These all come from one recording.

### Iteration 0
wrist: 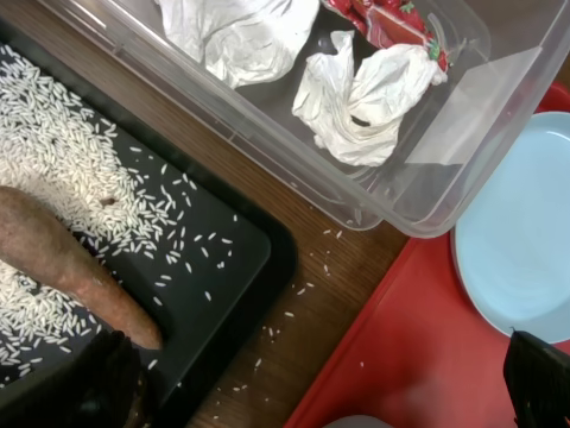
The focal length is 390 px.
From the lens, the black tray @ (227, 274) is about 26 centimetres away.
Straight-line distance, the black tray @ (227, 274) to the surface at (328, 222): 8 centimetres.

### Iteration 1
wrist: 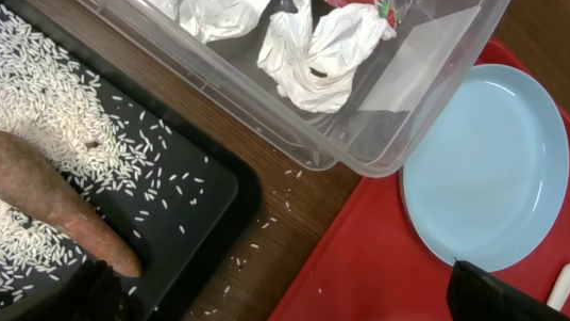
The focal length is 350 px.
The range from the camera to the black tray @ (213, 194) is 26 centimetres.

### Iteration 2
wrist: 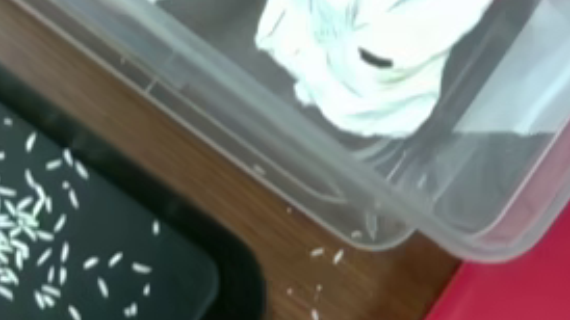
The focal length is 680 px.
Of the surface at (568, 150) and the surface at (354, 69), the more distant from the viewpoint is the surface at (354, 69).
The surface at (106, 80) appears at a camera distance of 26 centimetres.
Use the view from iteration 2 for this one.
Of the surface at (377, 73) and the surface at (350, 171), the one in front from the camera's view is the surface at (350, 171).
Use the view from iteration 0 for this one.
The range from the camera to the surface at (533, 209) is 30 centimetres.
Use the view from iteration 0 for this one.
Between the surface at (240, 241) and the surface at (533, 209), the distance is 24 centimetres.
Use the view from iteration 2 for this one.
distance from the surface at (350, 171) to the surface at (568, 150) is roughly 6 centimetres
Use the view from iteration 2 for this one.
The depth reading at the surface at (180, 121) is 26 centimetres.
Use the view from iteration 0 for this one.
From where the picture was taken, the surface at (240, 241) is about 26 centimetres away.
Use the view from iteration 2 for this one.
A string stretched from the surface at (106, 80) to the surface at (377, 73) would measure 10 centimetres.
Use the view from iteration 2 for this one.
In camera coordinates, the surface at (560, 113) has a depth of 20 centimetres.
